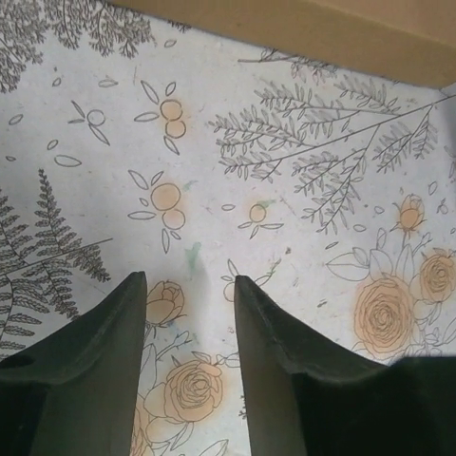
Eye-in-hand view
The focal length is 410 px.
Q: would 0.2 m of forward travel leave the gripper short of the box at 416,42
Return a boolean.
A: false
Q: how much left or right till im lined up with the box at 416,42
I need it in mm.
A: right 99 mm
